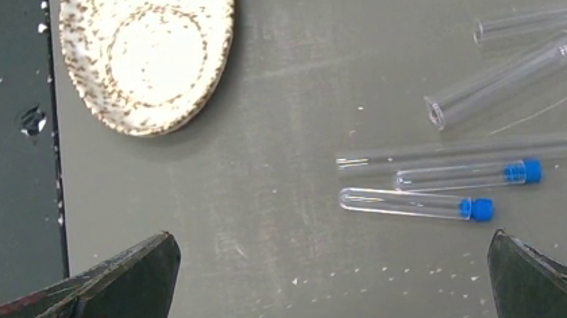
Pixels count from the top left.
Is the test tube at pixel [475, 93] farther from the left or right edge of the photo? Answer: left
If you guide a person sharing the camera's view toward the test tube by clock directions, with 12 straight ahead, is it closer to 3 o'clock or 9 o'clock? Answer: 3 o'clock
